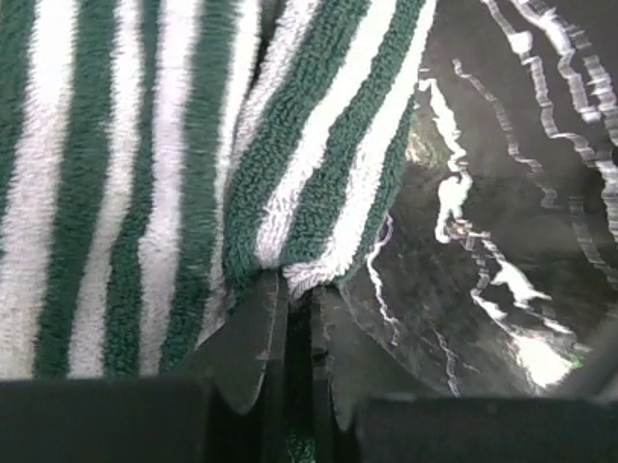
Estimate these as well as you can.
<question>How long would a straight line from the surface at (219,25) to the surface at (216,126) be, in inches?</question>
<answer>0.9 inches.</answer>
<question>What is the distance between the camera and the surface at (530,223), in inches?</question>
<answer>7.9 inches.</answer>
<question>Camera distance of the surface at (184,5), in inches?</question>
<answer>5.0 inches.</answer>
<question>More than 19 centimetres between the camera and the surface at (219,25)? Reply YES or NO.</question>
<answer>NO.</answer>
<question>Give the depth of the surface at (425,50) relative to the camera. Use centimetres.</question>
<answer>18.1 centimetres.</answer>
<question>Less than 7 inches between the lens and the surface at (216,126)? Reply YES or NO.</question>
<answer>YES.</answer>
